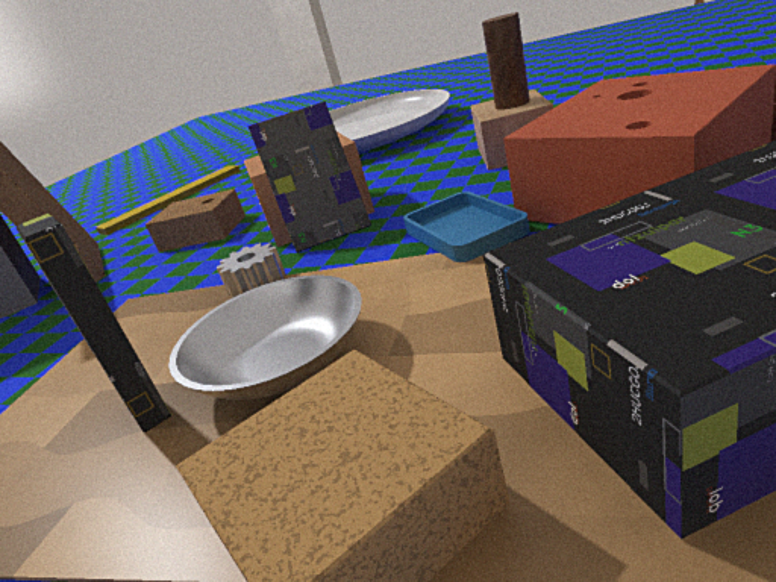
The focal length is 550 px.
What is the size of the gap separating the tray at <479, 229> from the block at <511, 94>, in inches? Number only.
3
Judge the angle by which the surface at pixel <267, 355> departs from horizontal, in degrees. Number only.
0
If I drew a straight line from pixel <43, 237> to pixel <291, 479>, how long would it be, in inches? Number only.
5
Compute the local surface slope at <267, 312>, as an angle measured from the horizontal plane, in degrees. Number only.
46
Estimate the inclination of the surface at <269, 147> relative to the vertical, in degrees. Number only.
25
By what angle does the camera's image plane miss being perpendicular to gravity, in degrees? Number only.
63
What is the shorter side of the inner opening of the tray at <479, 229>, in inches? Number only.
2
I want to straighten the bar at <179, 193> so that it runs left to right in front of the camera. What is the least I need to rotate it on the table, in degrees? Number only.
50
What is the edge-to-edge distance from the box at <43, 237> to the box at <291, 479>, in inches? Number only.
3
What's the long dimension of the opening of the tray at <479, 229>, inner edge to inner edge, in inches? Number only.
3
